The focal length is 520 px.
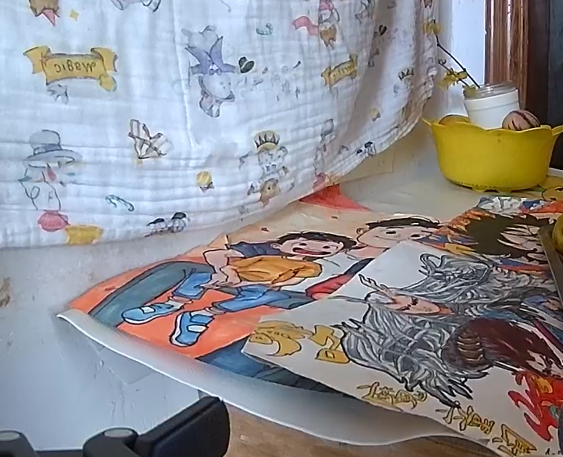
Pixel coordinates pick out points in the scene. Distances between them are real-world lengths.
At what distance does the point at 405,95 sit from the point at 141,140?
1.352ft

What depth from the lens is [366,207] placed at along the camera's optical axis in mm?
630

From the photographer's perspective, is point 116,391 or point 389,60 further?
point 389,60

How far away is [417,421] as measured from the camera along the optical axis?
0.199 metres

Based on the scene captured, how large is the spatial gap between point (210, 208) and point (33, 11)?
0.218 meters

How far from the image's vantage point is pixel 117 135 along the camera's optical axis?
353mm

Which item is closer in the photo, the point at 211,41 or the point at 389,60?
the point at 211,41

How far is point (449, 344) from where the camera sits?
0.869 ft

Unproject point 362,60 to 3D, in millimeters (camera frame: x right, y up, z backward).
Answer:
(86, 193, -568)

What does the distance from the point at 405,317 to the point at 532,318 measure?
8.2 cm

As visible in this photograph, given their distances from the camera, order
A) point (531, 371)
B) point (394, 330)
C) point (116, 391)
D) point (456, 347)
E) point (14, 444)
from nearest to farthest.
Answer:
point (14, 444) → point (531, 371) → point (456, 347) → point (394, 330) → point (116, 391)

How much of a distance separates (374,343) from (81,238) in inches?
8.61

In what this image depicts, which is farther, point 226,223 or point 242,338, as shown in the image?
point 226,223

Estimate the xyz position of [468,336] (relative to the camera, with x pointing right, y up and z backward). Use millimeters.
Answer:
(103, -60, -271)

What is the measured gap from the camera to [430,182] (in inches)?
29.50

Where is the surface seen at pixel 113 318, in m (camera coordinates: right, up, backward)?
(-0.114, -0.057, -0.332)

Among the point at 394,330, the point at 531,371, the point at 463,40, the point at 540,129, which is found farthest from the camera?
the point at 463,40

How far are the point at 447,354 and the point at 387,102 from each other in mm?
461

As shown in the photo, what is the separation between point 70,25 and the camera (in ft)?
1.016

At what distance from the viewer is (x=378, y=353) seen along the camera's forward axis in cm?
25.3

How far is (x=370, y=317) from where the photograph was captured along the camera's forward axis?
317mm

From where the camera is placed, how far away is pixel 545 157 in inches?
26.25

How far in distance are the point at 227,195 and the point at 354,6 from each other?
26.3cm
